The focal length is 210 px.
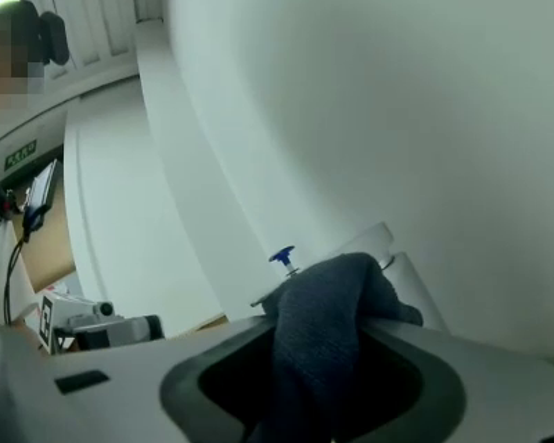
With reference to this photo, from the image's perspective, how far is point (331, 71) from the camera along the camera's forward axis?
0.537 feet

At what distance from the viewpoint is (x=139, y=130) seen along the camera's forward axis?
112.3cm

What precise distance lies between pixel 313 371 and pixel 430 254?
0.468ft

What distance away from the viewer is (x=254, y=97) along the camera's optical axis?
0.32m

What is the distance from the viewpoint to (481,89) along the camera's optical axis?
7.1 centimetres

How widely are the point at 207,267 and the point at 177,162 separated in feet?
1.31

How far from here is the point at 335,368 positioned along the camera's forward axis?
7.6 cm

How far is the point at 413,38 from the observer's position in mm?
89

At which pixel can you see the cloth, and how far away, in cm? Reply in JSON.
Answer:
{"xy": [309, 377], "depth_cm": 7.6}

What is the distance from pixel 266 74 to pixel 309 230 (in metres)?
0.25

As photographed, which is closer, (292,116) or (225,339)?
(225,339)

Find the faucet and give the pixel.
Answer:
(405, 263)

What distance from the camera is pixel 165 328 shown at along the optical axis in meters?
0.84

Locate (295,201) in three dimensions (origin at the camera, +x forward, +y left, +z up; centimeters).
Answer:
(34.9, -3.1, 3.4)

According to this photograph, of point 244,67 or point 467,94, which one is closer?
point 467,94

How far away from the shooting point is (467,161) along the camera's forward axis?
0.316 ft

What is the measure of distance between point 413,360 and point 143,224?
1154 mm

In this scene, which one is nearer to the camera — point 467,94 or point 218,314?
point 467,94

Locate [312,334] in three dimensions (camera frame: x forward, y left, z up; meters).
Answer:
(0.080, -0.013, -0.047)
